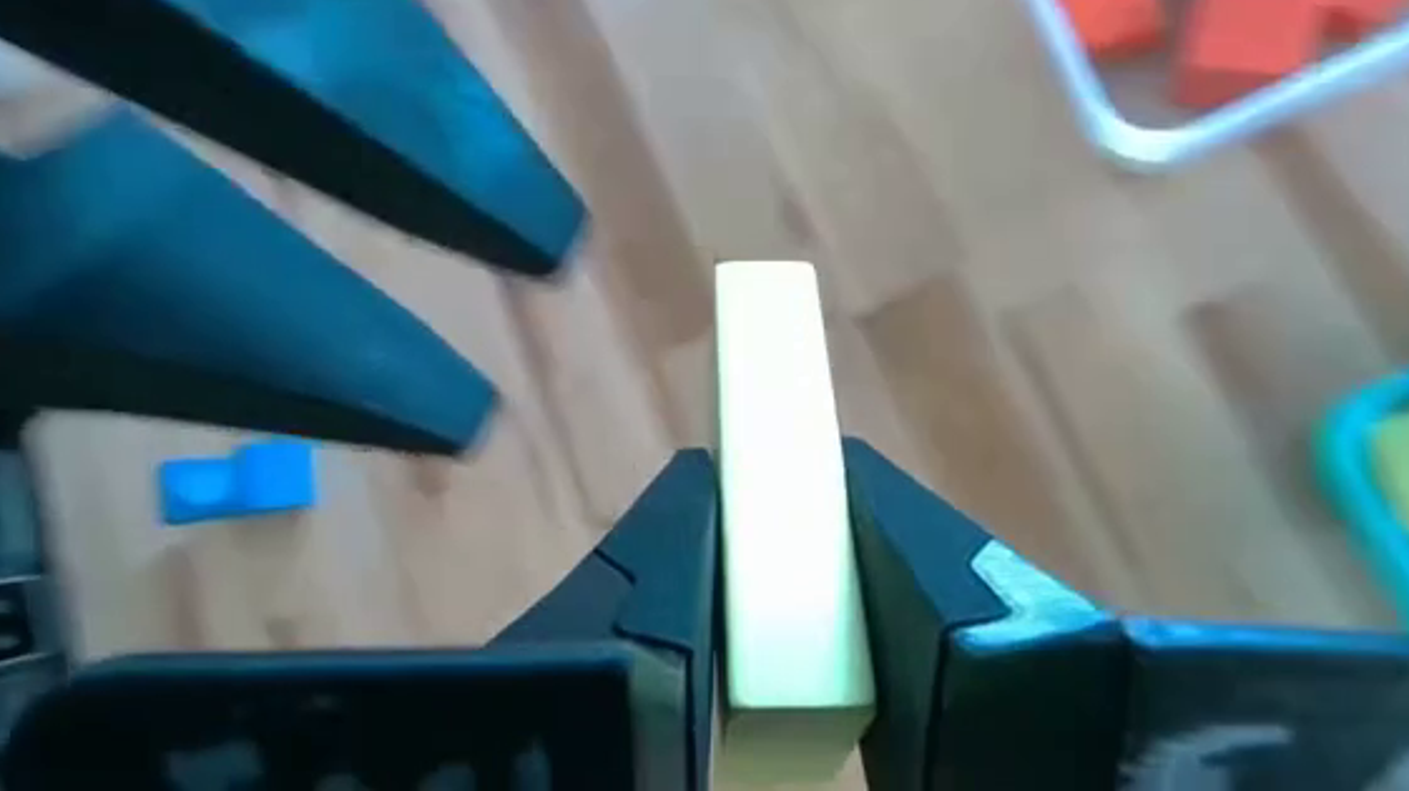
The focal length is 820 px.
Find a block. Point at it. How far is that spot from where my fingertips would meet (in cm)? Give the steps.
Where the fingertips would meet: pixel (768, 478), depth: about 10.9 cm
Block: pixel (1257, 21), depth: about 23.2 cm
Ahead = object depth - fingertip depth = 23.2 - 10.9 = 12.3 cm
Right of the fingertips: about 15.3 cm
Down from the fingertips: about -11.0 cm
Straight-line distance = sqrt(ahead^2 + right^2 + down^2) = sqrt(12.3^2 + 15.3^2 + (-11.0)^2) = 22.5 cm
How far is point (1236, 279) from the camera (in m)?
0.257
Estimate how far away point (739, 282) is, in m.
0.112
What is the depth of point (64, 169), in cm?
9.5
